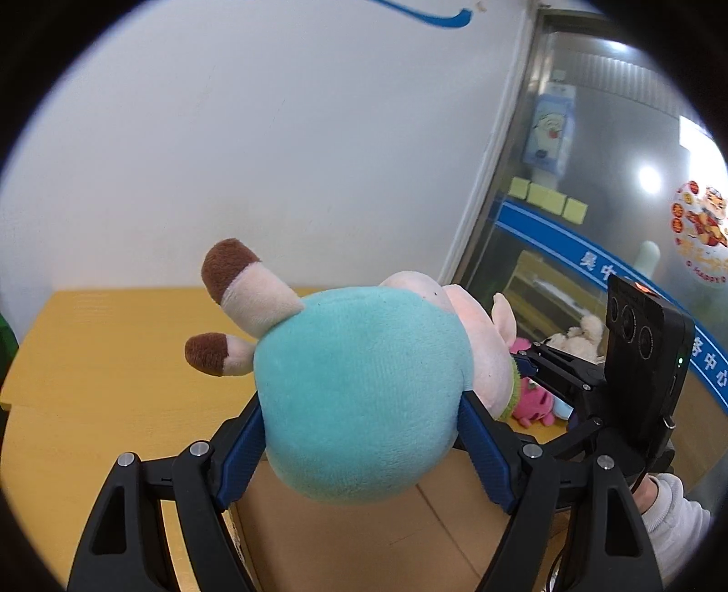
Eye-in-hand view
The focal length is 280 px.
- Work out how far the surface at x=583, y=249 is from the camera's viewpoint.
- 63.2 cm
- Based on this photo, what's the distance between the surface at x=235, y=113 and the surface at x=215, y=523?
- 61.8 cm
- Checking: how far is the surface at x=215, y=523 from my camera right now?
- 4.3 cm
